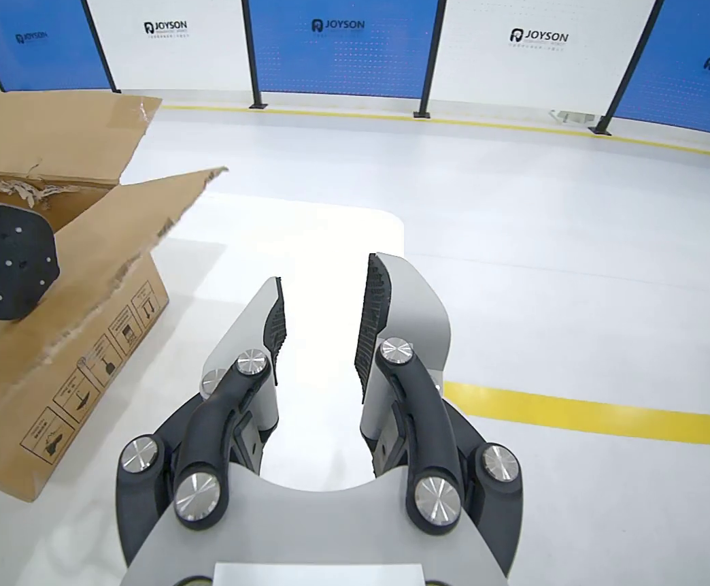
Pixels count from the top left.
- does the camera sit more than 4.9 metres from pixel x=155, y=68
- Nope
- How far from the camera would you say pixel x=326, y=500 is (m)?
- Roughly 0.062 metres
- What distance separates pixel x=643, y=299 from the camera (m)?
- Roughly 1.337 metres
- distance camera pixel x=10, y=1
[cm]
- Roughly 213.9 centimetres
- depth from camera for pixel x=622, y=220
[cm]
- Roughly 175.2 centimetres
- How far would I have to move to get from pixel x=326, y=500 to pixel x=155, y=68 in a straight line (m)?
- Roughly 3.594 metres
